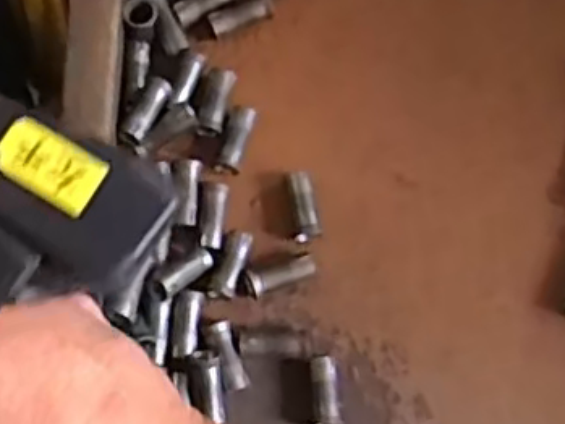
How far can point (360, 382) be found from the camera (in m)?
0.35

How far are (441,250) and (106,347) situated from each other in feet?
0.53

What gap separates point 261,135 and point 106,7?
0.08 m

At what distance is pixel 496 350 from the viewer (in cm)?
36.1

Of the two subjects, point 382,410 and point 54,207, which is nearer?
point 54,207

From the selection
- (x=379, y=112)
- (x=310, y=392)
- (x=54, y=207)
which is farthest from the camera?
(x=379, y=112)

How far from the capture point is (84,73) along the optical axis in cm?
31.0

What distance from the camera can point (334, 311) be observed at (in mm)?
360

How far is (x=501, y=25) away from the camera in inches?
15.53

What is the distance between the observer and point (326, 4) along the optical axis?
38.6cm

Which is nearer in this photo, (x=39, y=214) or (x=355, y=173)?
(x=39, y=214)

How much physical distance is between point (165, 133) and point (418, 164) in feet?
0.32

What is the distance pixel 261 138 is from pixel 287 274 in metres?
0.05

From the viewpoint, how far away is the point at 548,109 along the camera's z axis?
38.6cm

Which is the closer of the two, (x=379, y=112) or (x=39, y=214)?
(x=39, y=214)

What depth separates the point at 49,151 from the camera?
0.22 m

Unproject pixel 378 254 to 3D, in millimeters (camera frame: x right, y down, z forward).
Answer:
(36, 16, 371)

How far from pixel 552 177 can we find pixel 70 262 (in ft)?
0.72

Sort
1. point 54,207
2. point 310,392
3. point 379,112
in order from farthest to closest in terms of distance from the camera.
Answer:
1. point 379,112
2. point 310,392
3. point 54,207

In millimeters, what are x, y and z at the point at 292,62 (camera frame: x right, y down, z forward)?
(4, -57, 378)

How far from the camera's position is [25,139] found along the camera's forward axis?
0.730ft

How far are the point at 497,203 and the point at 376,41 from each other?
0.257ft

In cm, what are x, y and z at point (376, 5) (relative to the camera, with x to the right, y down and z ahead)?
(3.7, -8.1, 39.0)
